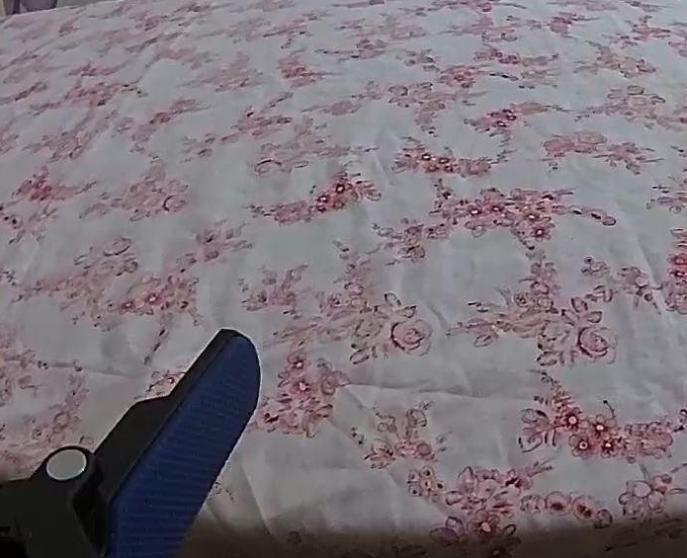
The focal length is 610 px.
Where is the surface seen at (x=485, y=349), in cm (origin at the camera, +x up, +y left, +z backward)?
(-2.9, -5.7, -24.4)

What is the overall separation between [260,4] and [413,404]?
49.7 cm

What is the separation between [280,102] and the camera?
0.416m

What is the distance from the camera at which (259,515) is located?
20.4 cm

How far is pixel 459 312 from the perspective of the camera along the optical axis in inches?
10.23

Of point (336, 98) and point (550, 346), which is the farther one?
point (336, 98)

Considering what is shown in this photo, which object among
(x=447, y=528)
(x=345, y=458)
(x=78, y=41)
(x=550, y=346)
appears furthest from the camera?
(x=78, y=41)

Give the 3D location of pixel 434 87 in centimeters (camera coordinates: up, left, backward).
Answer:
(13.4, -6.2, -41.1)

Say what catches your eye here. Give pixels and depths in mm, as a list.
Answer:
- table (359, 169): 346 mm

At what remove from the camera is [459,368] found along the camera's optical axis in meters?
0.238

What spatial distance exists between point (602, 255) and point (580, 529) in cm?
14.1

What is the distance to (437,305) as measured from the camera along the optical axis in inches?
10.38

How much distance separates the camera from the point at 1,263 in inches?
12.48

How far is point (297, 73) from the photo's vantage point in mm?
450

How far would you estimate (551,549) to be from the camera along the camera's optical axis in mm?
188

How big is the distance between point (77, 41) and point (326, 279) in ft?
1.530

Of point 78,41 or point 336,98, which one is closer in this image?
point 336,98

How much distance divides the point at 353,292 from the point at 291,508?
0.350 ft
